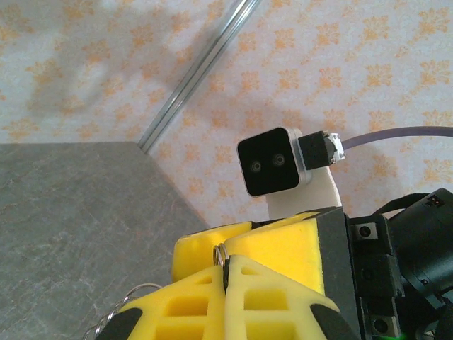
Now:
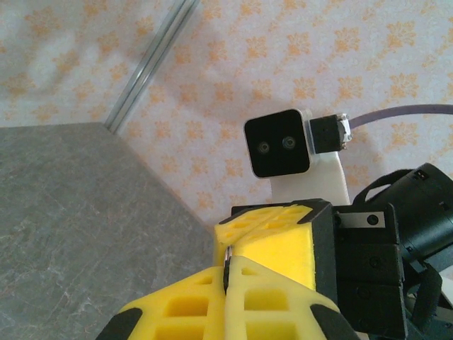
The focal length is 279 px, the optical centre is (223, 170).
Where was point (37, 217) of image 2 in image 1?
[73, 228]
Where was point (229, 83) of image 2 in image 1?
[260, 111]
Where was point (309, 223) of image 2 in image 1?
moved
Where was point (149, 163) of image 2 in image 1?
[177, 184]
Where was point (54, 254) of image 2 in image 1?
[86, 266]
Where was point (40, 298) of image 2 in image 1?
[71, 308]
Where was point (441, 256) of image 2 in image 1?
moved
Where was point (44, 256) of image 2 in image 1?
[77, 267]
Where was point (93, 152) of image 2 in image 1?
[126, 170]
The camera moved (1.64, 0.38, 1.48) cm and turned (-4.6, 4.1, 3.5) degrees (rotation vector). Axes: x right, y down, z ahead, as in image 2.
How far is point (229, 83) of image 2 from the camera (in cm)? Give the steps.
Same point in image 1: (260, 111)
Lens distortion: small
With the camera's turn undone = (260, 111) rotated by (4.6, -4.1, -3.5) degrees = (236, 86)
Shift in x = 236 - 229 = 7 px, too small to triangulate
Depth: about 66.5 cm
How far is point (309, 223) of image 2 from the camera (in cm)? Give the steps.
Same point in image 1: it moved, so can't triangulate
Depth: about 11.5 cm
